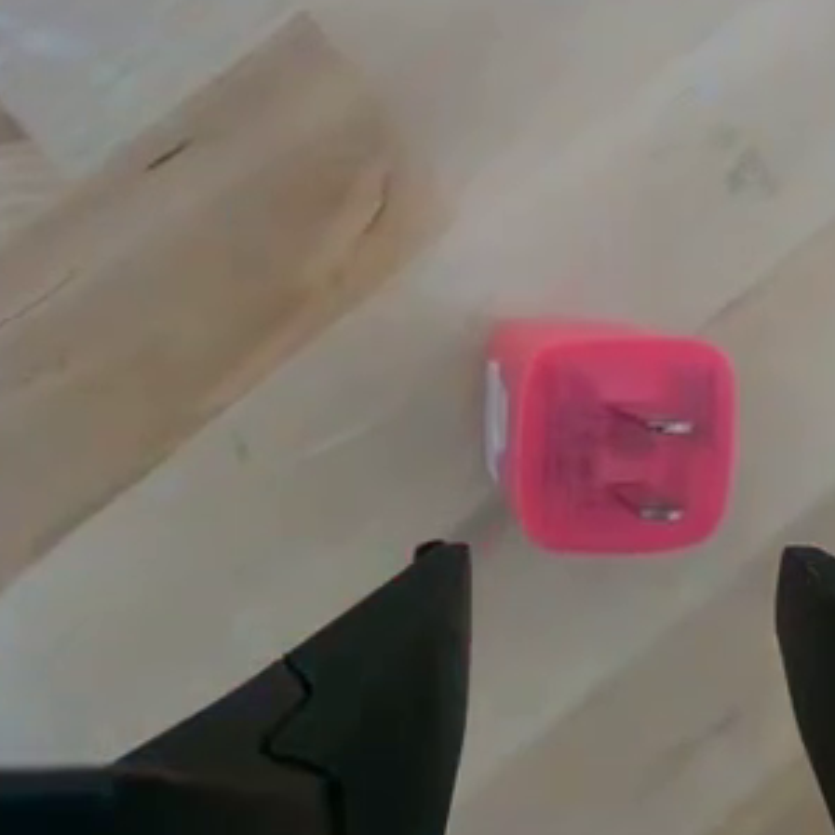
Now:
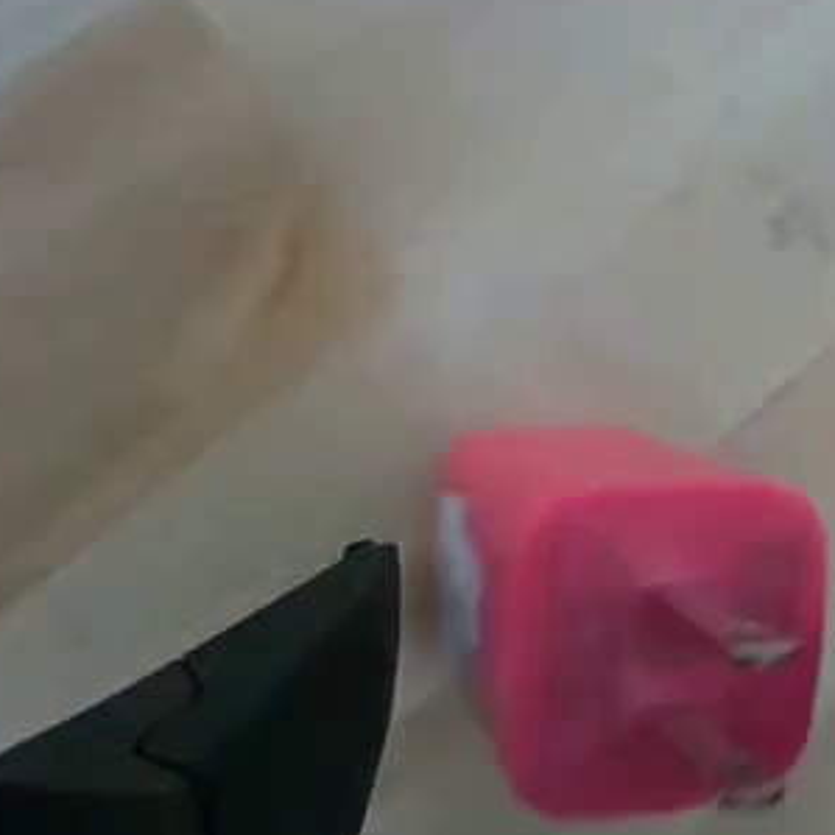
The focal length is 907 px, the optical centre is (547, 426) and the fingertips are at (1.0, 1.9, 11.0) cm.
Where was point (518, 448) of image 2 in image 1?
[536, 326]
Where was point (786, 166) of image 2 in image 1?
[739, 129]
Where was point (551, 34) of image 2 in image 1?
[563, 35]
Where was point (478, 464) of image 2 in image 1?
[509, 338]
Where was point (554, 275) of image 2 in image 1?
[565, 208]
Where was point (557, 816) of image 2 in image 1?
[558, 552]
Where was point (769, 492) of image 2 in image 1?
[691, 348]
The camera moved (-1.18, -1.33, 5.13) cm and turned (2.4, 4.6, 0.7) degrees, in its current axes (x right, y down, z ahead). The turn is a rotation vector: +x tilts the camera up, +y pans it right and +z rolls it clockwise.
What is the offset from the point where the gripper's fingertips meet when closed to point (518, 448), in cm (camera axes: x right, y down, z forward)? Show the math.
Match in image 1: (536, 326)
Lens distortion: small
Corrected for the turn = (536, 326) rotated by (-2.4, -4.6, -0.7) degrees = (462, 365)
Disparity in y = 365 - 448 = -83 px
Pixels from centre = 365 - 426 = -61 px
Depth = (focal length * move down - pixels from centre * move ahead) / disparity = (907 * (-1.33) - (-61) * 5.13) / (-83) = (-1206.31 - (-312.93)) / (-83) = -893.38 / (-83) = 10.8 cm
Right of the camera = (x - centre x) * depth / focal length = (518 - 547) * 10.8 / 907 = -0.3 cm
Down from the camera = (y - centre y) * depth / focal length = (448 - 426) * 10.8 / 907 = 0.3 cm
From the fingertips = (right, down, depth) - fingertips = (-0.3, 0.3, 10.8) - (1.0, 1.9, 11.0) = (-1.3, -1.6, -0.2) cm
Between the fingers? maybe
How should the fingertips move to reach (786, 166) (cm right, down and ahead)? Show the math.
Match in image 1: (739, 129)
Lens distortion: small
Corrected for the turn = (739, 129) rotated by (-2.4, -4.6, -0.7) degrees = (659, 172)
Disparity in x = 659 - 786 = -127 px
Pixels from centre = 659 - 547 = 112 px
Depth = (focal length * move right - pixels from centre * move ahead) / disparity = (907 * (-1.18) - 112 * 5.13) / (-127) = (-1070.26 - 574.56) / (-127) = -1644.82 / (-127) = 13.0 cm
Right of the camera = (x - centre x) * depth / focal length = (786 - 547) * 13.0 / 907 = 3.4 cm
Down from the camera = (y - centre y) * depth / focal length = (166 - 426) * 13.0 / 907 = -3.7 cm
From the fingertips = (right, down, depth) - fingertips = (3.4, -3.7, 13.0) - (1.0, 1.9, 11.0) = (2.4, -5.6, 2.0) cm
Between the fingers? no
